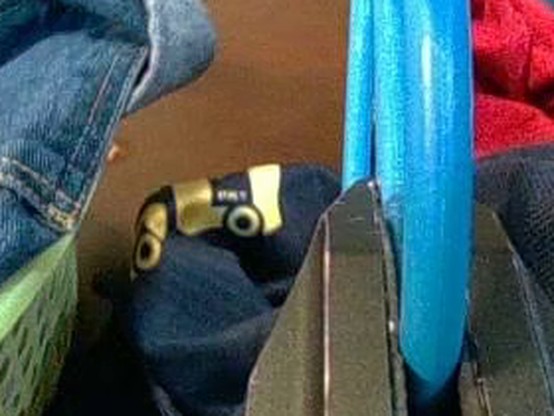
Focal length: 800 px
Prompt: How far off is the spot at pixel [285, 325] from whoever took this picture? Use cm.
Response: Roughly 8.0cm from the viewpoint.

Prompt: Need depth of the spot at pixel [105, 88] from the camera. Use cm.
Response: That's 23.7cm.

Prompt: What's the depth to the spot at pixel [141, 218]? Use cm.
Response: 27.4cm, roughly.

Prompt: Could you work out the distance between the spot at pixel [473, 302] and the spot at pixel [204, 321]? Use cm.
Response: Straight line: 16.9cm.

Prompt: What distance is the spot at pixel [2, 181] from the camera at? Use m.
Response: About 0.210m.

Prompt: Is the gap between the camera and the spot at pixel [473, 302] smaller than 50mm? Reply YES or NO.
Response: NO.

